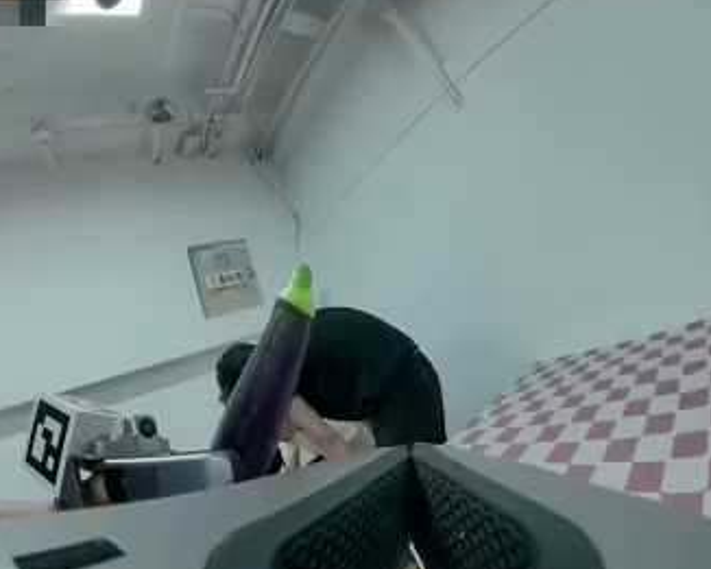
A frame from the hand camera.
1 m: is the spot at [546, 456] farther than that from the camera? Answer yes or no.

no

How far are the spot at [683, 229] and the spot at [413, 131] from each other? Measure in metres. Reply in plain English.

I'd say 1.35 m.

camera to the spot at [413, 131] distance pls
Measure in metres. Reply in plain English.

The spot at [413, 131] sits about 1.65 m away.

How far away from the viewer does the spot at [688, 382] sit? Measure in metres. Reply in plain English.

The depth is 0.52 m.

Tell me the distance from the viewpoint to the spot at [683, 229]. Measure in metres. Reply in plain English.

Depth: 0.76 m.

